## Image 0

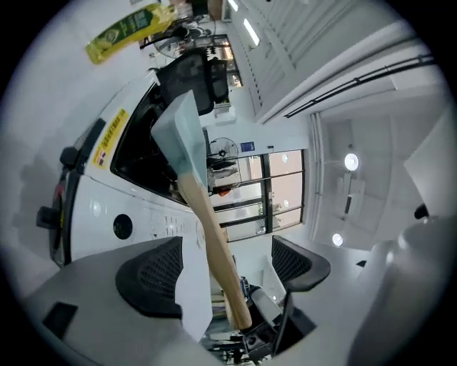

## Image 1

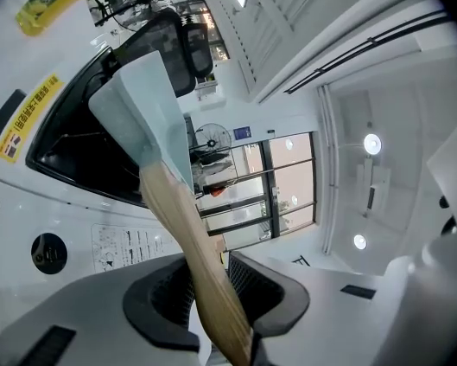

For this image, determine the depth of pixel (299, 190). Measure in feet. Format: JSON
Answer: {"value_ft": 14.8}
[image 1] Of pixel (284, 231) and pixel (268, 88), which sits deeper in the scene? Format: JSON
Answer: {"value": "pixel (284, 231)"}
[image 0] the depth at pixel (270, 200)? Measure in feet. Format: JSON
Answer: {"value_ft": 14.0}
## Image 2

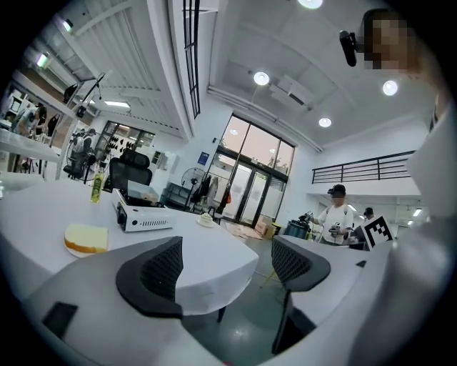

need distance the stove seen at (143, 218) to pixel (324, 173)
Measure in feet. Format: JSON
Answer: {"value_ft": 20.4}
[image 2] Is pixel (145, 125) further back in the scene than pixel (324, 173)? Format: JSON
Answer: {"value": false}
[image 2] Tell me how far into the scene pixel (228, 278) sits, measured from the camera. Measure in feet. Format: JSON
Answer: {"value_ft": 1.1}
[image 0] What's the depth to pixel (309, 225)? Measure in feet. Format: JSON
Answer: {"value_ft": 14.7}
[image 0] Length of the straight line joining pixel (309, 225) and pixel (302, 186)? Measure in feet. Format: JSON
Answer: {"value_ft": 6.7}
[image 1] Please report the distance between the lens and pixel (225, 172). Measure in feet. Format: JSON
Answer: {"value_ft": 12.7}
